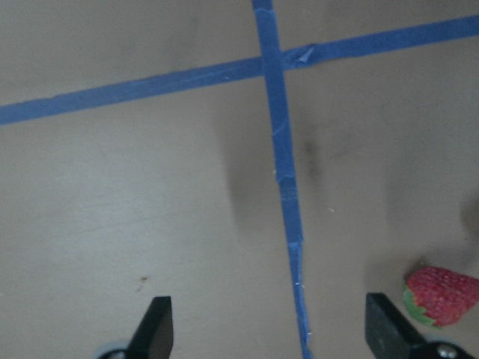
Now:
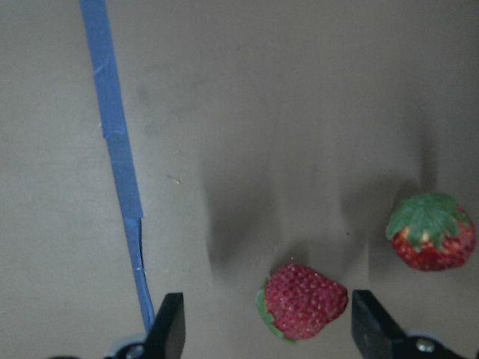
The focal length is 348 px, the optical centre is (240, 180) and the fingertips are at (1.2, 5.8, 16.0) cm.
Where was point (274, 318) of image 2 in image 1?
[426, 309]
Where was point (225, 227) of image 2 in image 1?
[369, 245]
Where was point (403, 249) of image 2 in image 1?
out of view
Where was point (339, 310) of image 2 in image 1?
[478, 297]
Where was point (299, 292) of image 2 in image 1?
[446, 286]
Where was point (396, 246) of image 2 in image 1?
out of view
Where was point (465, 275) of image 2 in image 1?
out of view
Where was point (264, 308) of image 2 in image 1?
[414, 303]
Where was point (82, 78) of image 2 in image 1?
[263, 139]
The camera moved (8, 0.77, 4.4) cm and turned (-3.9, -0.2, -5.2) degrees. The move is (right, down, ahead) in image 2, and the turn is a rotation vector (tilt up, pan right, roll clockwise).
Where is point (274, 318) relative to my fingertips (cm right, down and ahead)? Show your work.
Same point in image 1: (426, 309)
Lens distortion: small
With the camera's turn undone = (426, 309) rotated by (3.9, 0.2, 5.2) degrees = (412, 299)
Shift in x = 412 - 274 = 138 px
Pixels from centre = 412 - 240 = 172 px
Depth = (focal length · move right - pixels from centre · move ahead) / shift = (348 · 8 - 172 · 4.4) / 138 = (2784 - 756.8) / 138 = 2027.2 / 138 = 14.7 cm
Right of the camera = (x - centre x) · depth / focal length = (274 - 240) · 14.7 / 348 = 1.4 cm
Down from the camera = (y - centre y) · depth / focal length = (318 - 180) · 14.7 / 348 = 5.8 cm
Offset = (right, down, depth) - fingertips = (1.4, 5.8, 14.7) - (1.2, 5.8, 16.0) = (0.2, 0.0, -1.3) cm
If I closed now, would that point be between the fingertips? yes
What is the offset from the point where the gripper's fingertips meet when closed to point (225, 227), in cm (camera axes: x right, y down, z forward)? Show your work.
Same point in image 1: (369, 245)
Lens distortion: small
With the camera's turn undone = (369, 245) rotated by (3.9, 0.2, 5.2) degrees = (364, 232)
Shift in x = 364 - 225 = 139 px
Pixels from centre = 364 - 240 = 124 px
Depth = (focal length · move right - pixels from centre · move ahead) / shift = (348 · 8 - 124 · 4.4) / 139 = (2784 - 545.6) / 139 = 2238.4 / 139 = 16.1 cm
Right of the camera = (x - centre x) · depth / focal length = (225 - 240) · 16.1 / 348 = -0.7 cm
Down from the camera = (y - centre y) · depth / focal length = (227 - 180) · 16.1 / 348 = 2.2 cm
Offset = (right, down, depth) - fingertips = (-0.7, 2.2, 16.1) - (1.2, 5.8, 16.0) = (-1.9, -3.6, 0.1) cm
If I closed now, would that point be between the fingertips? no
